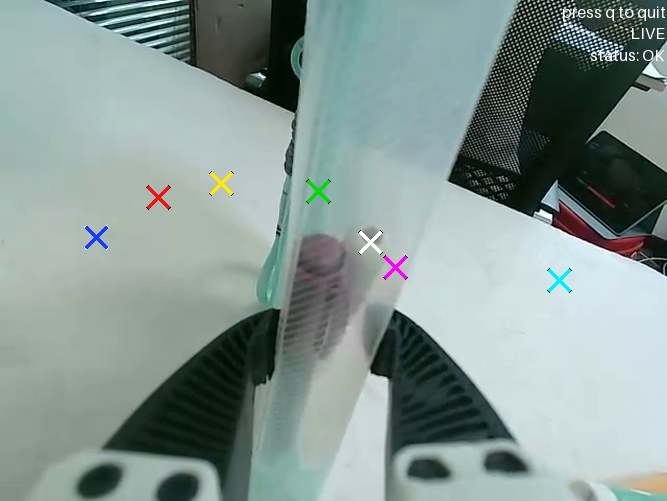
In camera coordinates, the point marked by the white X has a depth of 10.2 cm.
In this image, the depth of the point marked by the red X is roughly 31.5 cm.
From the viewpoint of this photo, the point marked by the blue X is 27.3 cm away.
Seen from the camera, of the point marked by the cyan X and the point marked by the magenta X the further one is the point marked by the cyan X.
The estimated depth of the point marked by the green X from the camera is 9.8 cm.
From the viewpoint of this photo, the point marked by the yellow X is 34.7 cm away.
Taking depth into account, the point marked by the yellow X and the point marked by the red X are 4.8 cm apart.
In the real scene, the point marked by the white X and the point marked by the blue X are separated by 22.7 cm, point to point.
